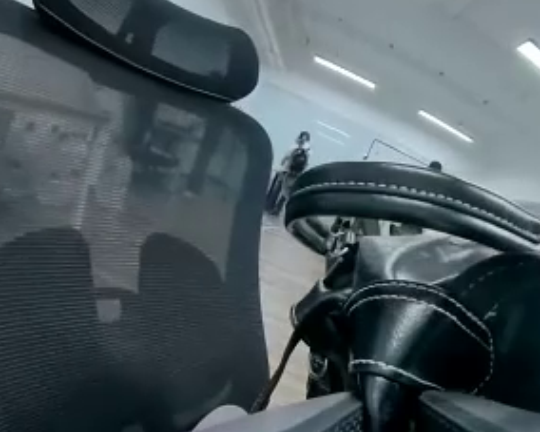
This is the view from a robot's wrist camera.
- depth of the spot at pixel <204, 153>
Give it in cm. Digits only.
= 47.0
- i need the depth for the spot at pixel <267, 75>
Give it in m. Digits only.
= 5.841
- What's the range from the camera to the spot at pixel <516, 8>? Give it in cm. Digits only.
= 214.4
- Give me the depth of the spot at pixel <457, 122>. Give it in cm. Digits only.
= 477.3
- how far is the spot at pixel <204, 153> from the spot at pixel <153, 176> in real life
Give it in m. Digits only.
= 0.096
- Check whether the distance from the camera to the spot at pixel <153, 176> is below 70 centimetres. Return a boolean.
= true
